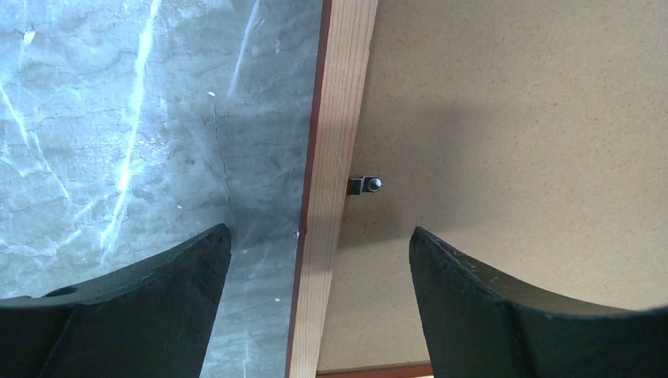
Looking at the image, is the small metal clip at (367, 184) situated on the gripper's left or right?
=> Easy: right.
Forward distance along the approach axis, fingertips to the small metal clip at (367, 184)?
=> The small metal clip at (367, 184) is 1.9 cm ahead.
